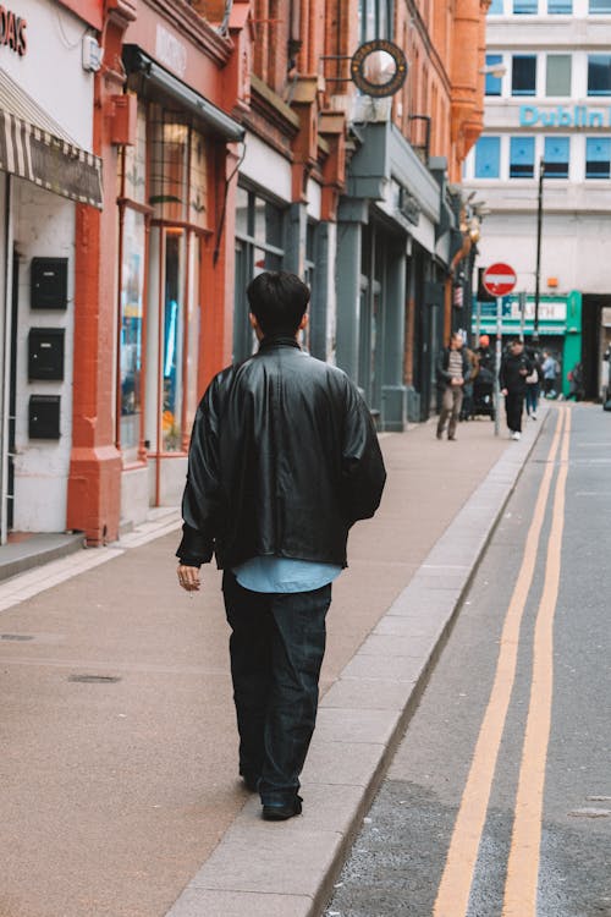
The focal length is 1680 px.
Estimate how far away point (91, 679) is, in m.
7.86
